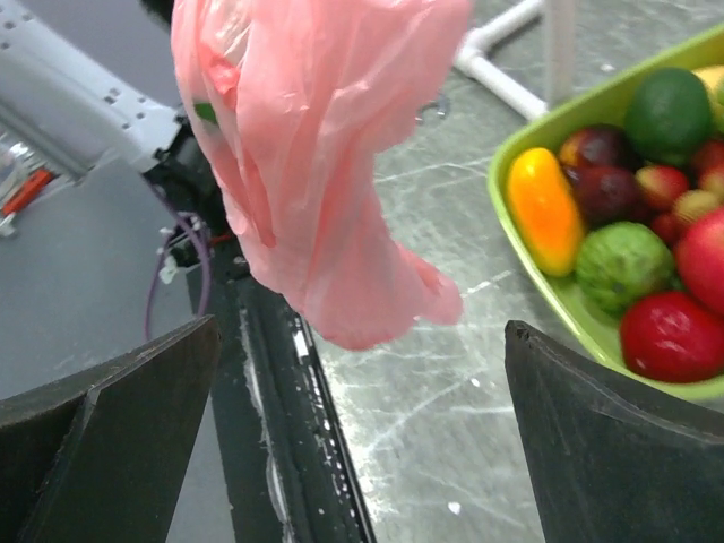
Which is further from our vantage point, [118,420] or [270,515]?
[270,515]

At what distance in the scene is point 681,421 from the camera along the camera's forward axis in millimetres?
71

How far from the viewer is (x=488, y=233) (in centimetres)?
51.0

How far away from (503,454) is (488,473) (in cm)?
2.1

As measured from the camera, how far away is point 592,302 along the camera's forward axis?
431mm

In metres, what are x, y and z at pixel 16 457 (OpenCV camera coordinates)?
(-0.048, 0.026, 0.069)

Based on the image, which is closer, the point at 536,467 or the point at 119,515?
the point at 119,515

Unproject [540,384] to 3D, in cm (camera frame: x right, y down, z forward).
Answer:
(4.2, 2.7, 11.5)

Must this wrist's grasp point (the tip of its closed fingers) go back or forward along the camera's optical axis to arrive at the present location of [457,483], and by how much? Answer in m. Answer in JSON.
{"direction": "forward", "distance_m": 0.261}

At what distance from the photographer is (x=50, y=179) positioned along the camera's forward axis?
85.6 cm

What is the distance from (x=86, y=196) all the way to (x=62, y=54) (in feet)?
1.264

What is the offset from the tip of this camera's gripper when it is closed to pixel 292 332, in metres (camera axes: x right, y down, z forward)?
(-0.074, 0.048, 0.388)

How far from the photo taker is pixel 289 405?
49.8 cm

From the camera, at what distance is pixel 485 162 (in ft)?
1.814

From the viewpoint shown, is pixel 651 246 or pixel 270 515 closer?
pixel 651 246

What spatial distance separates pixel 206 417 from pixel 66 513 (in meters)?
0.472

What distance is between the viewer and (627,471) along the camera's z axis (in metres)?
0.075

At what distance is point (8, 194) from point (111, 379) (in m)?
0.957

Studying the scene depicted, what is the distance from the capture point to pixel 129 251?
0.691 meters

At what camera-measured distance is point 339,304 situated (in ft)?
0.528

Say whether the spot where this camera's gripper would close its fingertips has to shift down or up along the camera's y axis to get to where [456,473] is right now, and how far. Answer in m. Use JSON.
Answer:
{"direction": "down", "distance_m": 0.153}

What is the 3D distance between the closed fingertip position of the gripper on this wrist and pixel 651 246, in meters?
0.319

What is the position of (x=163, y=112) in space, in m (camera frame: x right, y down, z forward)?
(-0.206, -0.165, 0.513)

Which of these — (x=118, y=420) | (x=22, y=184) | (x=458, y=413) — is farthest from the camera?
(x=22, y=184)

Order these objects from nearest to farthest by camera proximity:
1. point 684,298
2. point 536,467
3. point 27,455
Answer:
point 27,455
point 536,467
point 684,298

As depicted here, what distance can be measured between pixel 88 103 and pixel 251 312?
264mm

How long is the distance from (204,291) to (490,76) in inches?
16.48
